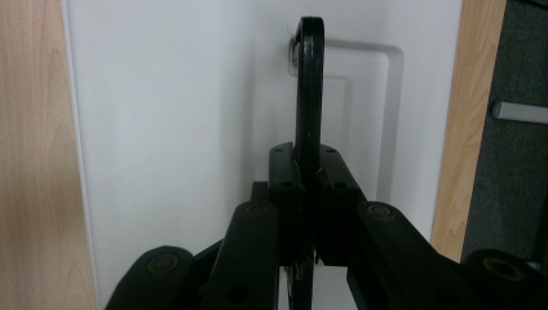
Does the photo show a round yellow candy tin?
No.

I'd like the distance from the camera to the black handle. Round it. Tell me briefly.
Looks like 9cm.

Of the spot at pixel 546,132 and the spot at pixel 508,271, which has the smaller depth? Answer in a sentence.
The spot at pixel 508,271 sits closer.

